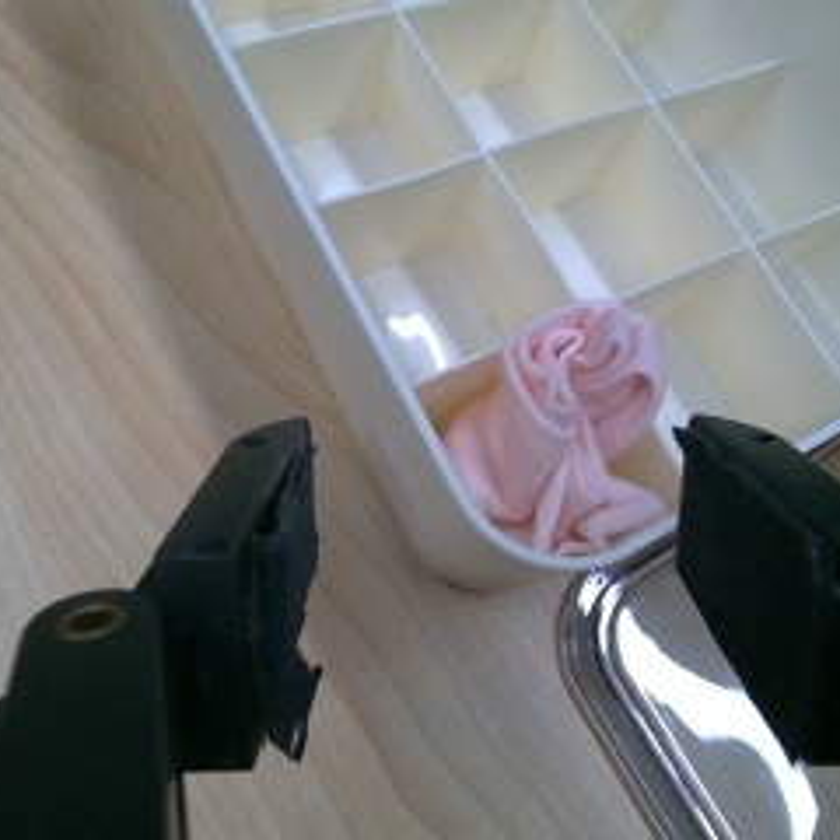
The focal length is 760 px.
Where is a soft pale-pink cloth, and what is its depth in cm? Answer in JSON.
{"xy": [533, 439], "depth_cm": 18.6}
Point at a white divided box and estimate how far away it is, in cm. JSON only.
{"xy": [659, 194], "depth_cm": 25.7}
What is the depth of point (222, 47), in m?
0.18
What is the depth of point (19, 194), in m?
0.24
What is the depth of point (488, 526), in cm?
15.3
